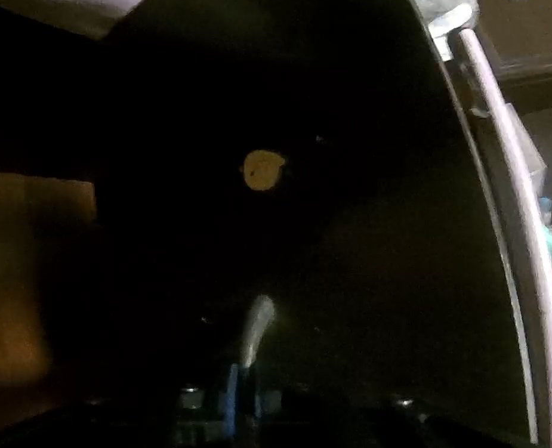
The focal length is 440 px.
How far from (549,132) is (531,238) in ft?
1.41

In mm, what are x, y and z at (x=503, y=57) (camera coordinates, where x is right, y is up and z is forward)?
(290, 219, 487)

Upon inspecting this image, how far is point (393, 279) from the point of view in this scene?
0.12 m

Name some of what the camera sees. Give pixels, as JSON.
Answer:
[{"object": "yellow sticker", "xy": [263, 169]}]

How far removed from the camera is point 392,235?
0.412 feet

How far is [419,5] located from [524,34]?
203 mm

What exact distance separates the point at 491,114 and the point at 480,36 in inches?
9.99

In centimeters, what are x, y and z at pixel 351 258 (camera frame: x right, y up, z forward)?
(2.3, -1.0, 13.4)

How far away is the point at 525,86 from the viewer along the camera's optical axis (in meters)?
0.53

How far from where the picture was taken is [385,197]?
0.417 ft

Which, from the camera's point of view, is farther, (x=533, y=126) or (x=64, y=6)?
(x=533, y=126)

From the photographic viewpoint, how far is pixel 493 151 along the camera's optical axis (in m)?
0.32

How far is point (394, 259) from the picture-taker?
125 millimetres

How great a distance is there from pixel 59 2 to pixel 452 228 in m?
0.26

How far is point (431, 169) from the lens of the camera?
0.386ft

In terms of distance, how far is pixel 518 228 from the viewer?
30.7cm
